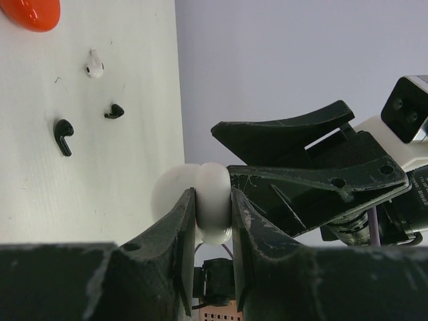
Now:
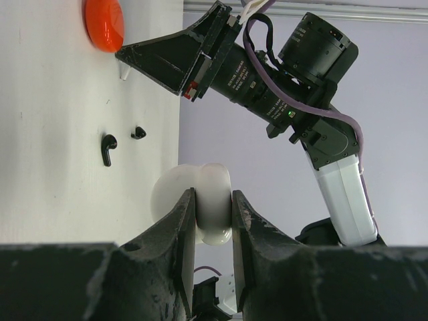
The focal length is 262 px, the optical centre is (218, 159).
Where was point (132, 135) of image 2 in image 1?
[106, 115]
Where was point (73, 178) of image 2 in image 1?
[10, 178]
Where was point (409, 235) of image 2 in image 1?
out of view
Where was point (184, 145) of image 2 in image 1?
[188, 116]
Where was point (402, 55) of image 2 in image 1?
out of view
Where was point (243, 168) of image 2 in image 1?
hidden
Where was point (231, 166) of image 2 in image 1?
hidden
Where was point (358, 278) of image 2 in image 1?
on the gripper
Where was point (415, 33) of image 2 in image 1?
out of view
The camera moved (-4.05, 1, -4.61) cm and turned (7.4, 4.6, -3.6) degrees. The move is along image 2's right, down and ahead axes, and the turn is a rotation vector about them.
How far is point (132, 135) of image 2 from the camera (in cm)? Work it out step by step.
In image 1: (106, 115)
Lens distortion: small
Corrected for the turn = (106, 115) rotated by (-7.4, -4.6, 3.6) degrees = (84, 140)
Parallax in x = 84 - 132 = -48 px
Pixels from centre = 84 - 218 = -134 px
Depth = (focal length * move right - pixels from centre * move ahead) / parallax = (262 * (-4.05) - (-134) * (-4.61)) / (-48) = (-1061.1 - 617.74) / (-48) = -1678.84 / (-48) = 35.0 cm
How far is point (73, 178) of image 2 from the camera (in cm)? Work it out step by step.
In image 1: (10, 178)
Lens distortion: small
Corrected for the turn = (10, 178) rotated by (-7.4, -4.6, 3.6) degrees = (-32, 200)
Parallax in x = -32 - 73 = -105 px
Pixels from centre = -32 - 218 = -250 px
Depth = (focal length * move right - pixels from centre * move ahead) / parallax = (262 * (-4.05) - (-250) * (-4.61)) / (-105) = (-1061.1 - 1152.5) / (-105) = -2213.6 / (-105) = 21.1 cm
